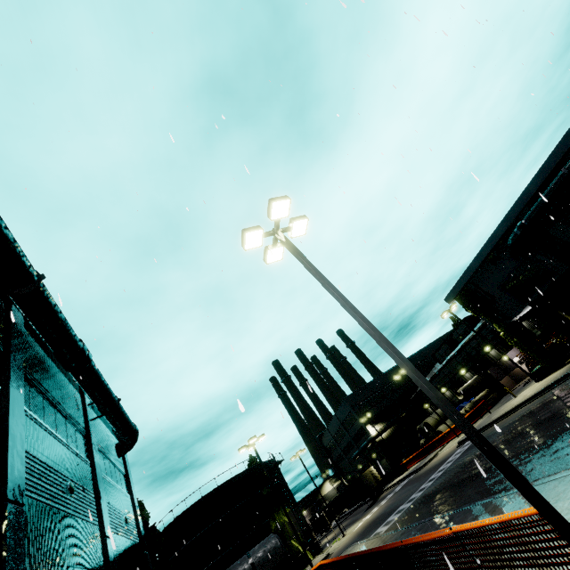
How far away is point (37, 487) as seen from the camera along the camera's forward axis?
9.15 m

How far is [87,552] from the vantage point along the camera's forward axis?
11.0 meters

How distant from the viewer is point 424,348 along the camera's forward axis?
67.8 metres

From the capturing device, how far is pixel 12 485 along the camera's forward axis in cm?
759

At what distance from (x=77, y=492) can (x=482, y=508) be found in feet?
52.6

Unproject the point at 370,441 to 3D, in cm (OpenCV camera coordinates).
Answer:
(1519, 2792, 5091)

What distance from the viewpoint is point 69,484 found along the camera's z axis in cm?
1085

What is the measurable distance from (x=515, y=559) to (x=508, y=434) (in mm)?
17708

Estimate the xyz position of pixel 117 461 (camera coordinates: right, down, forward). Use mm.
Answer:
(-11662, 12280, 19797)

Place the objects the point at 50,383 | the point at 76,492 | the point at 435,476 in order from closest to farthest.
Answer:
the point at 76,492, the point at 50,383, the point at 435,476

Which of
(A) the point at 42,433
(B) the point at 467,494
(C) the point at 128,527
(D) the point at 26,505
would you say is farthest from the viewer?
(C) the point at 128,527

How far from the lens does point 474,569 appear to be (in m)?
6.76

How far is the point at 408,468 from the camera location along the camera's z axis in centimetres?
4709

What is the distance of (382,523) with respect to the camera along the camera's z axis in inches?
954

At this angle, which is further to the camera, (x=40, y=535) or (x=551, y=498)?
(x=40, y=535)

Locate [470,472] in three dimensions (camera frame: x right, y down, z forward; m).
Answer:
(11.50, 11.61, 17.66)

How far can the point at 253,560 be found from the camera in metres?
10.8

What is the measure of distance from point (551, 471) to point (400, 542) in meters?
5.88

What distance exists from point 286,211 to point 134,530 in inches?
876

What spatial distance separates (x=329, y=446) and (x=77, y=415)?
67.0 metres

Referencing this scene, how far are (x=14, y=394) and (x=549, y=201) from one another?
3210 cm

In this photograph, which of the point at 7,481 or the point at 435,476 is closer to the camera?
the point at 7,481

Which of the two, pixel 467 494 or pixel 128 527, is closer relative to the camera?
pixel 467 494
